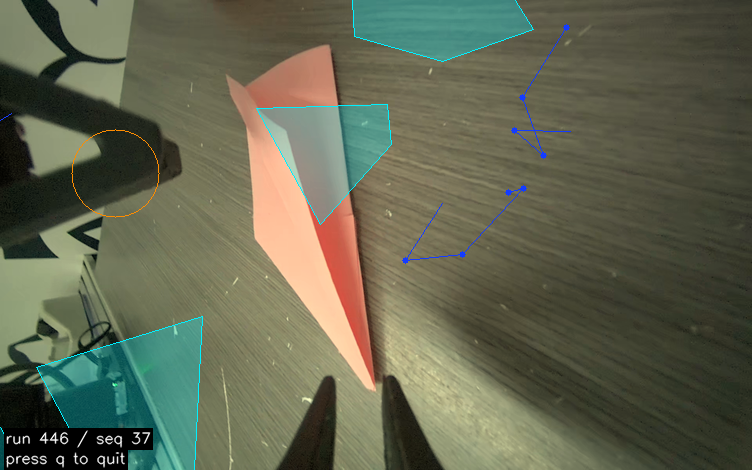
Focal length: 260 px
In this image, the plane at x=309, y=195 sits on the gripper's left.
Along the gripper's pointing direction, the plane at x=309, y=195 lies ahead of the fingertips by 9.9 centimeters.
